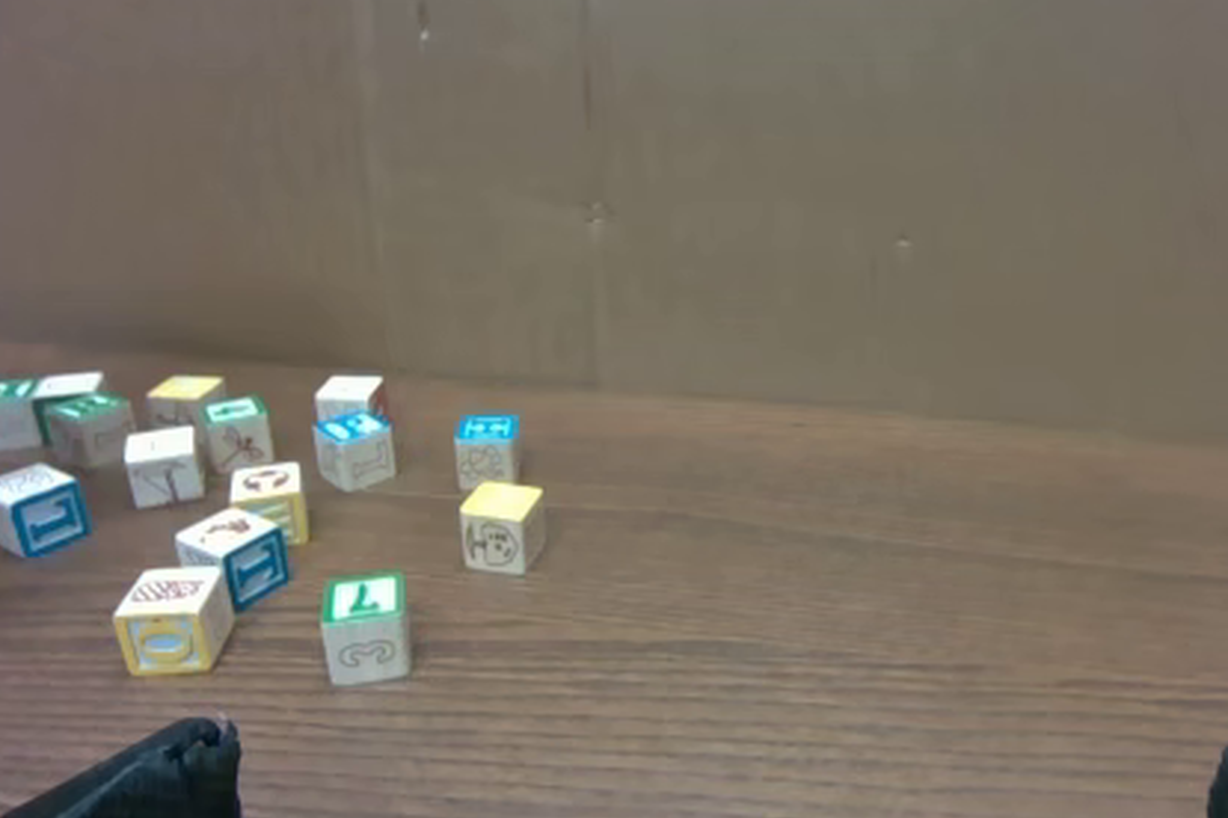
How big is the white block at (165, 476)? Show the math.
Real span ≈ 3.8 cm
Edges: (156, 429), (171, 502)
Span in the image = sqrt((171 - 156)^2 + (502 - 429)^2) = 75 px
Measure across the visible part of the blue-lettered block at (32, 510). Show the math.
Real span ≈ 4.2 cm
Edges: (19, 469), (47, 554)
Span in the image = sqrt((47 - 19)^2 + (554 - 469)^2) = 89 px
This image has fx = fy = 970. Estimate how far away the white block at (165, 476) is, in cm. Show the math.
Distance = focal length * real span / span in the image = 970 * 3.8 / 75 = 49.1 cm
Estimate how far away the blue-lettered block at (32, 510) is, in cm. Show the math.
Distance = focal length * real span / span in the image = 970 * 4.2 / 89 = 45.8 cm
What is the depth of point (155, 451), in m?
0.48
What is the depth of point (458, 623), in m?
0.41
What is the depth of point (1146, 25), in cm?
52.1
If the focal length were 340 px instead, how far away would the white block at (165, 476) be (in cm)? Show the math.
Distance = focal length * real span / span in the image = 340 * 3.8 / 75 = 17.2 cm
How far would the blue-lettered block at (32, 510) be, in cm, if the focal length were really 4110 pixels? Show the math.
Distance = focal length * real span / span in the image = 4110 * 4.2 / 89 = 194.0 cm
